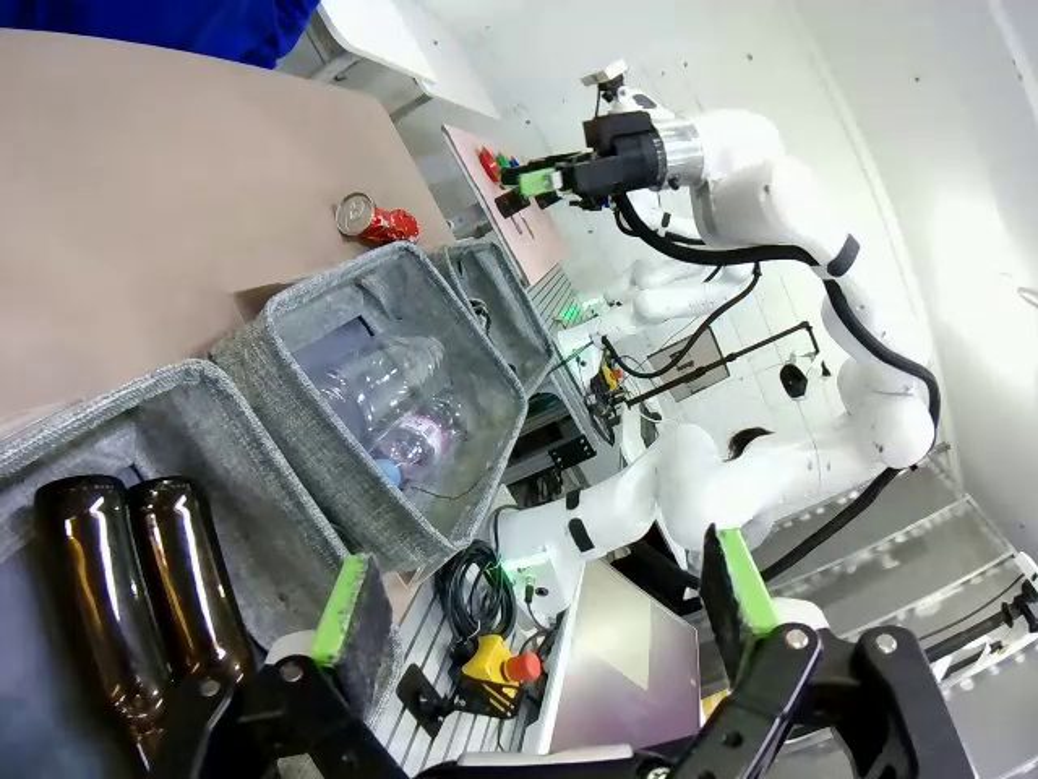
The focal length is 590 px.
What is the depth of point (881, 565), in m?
3.440
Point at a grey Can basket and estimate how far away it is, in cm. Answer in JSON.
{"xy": [391, 288], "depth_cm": 62.0}
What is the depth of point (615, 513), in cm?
89.0
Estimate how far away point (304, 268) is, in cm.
55.8
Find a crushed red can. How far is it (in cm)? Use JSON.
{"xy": [362, 219], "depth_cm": 65.1}
